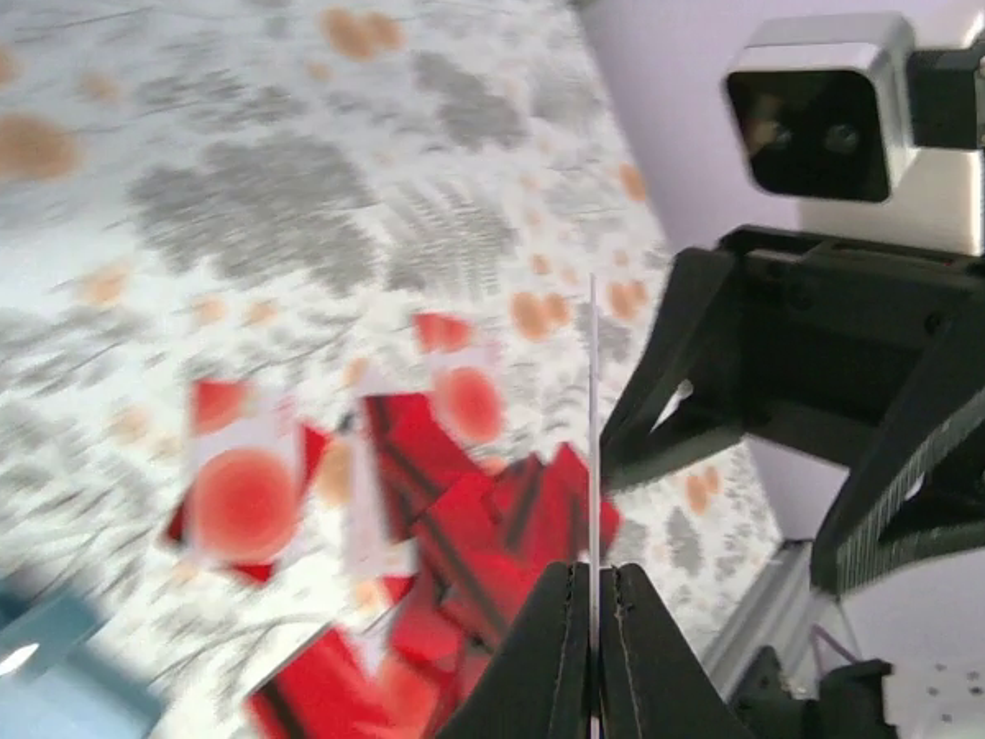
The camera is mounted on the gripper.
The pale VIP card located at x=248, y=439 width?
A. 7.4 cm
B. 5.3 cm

B

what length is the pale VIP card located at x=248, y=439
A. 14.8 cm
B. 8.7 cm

B

